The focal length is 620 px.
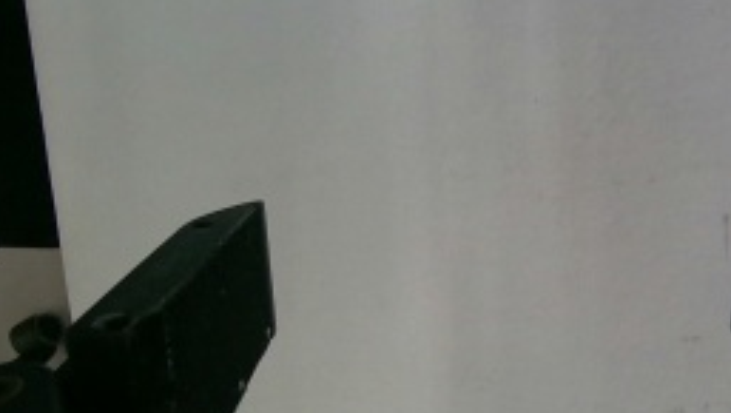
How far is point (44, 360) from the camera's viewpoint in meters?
0.879

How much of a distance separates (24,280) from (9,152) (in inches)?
26.07

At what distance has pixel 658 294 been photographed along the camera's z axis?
0.684 feet

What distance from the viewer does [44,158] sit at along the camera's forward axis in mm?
343

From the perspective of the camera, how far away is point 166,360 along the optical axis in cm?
7.2

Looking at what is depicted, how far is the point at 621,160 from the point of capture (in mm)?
206

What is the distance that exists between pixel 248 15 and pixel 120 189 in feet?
0.251

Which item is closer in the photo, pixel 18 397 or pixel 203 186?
pixel 18 397

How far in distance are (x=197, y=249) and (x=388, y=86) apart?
0.141 meters

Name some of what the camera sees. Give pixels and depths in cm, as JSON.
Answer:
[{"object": "white sheet", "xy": [487, 75], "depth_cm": 21.0}]

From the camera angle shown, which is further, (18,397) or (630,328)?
(630,328)

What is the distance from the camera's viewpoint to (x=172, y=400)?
73 millimetres

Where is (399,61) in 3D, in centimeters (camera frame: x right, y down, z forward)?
(1.2, -5.0, 21.4)

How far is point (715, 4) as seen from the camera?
0.197 meters

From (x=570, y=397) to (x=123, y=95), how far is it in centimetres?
19.1

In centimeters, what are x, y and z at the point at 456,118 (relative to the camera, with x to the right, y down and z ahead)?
(3.2, -3.1, 21.3)

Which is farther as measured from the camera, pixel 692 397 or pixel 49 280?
pixel 49 280

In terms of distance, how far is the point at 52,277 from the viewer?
0.918m
